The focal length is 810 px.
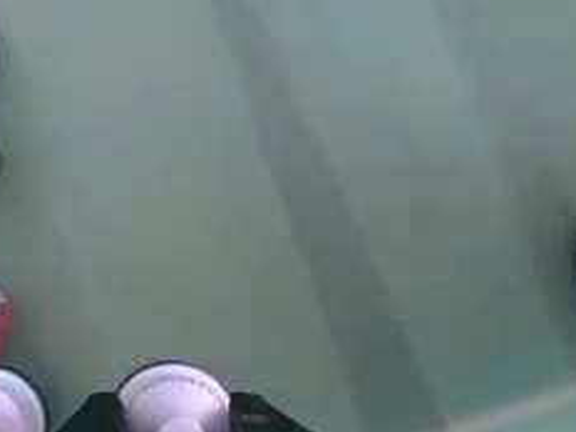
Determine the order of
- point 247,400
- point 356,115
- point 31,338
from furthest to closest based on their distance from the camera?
point 356,115, point 31,338, point 247,400

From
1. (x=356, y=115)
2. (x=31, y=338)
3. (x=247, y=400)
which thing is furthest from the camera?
(x=356, y=115)

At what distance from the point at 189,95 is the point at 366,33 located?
39 millimetres

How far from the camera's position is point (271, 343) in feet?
0.525

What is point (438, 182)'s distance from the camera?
17.4cm

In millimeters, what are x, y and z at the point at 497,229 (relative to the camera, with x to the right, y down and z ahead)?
(40, 3, 174)

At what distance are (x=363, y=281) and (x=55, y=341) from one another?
62 mm

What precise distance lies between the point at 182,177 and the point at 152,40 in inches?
1.16

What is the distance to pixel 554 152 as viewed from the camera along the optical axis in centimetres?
18.0

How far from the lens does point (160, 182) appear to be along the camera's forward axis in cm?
16.3

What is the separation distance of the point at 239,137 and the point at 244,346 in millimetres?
42

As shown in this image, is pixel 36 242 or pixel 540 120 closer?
pixel 36 242

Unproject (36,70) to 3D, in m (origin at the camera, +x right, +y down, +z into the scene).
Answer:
(-0.052, -0.030, 0.162)

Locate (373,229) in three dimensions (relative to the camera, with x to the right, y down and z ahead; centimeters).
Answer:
(1.6, 0.3, 16.9)

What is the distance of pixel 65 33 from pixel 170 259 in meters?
0.052

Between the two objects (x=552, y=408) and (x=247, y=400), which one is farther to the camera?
(x=552, y=408)

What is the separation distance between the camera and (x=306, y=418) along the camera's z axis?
15.9 centimetres

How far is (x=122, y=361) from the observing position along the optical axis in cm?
15.3

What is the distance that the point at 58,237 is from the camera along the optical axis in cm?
15.6

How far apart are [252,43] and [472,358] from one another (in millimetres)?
77

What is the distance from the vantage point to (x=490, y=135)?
0.585 ft

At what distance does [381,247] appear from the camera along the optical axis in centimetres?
16.9

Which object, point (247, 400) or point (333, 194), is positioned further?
point (333, 194)
